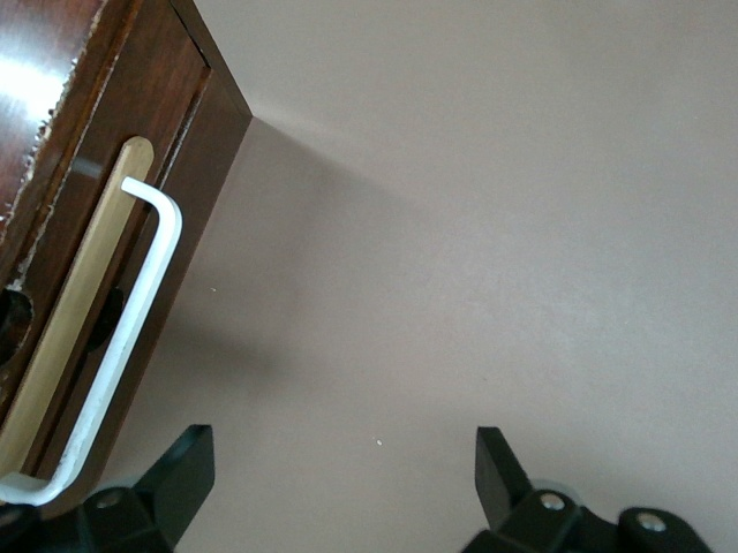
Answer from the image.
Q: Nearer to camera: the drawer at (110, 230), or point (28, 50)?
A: point (28, 50)
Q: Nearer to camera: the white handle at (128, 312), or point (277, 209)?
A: white handle at (128, 312)
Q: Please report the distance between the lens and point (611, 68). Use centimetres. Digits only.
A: 39.8
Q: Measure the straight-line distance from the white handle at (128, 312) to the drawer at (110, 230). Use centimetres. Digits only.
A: 4.2
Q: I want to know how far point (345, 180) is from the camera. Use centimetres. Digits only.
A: 38.2
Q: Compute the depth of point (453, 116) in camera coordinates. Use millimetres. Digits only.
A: 389
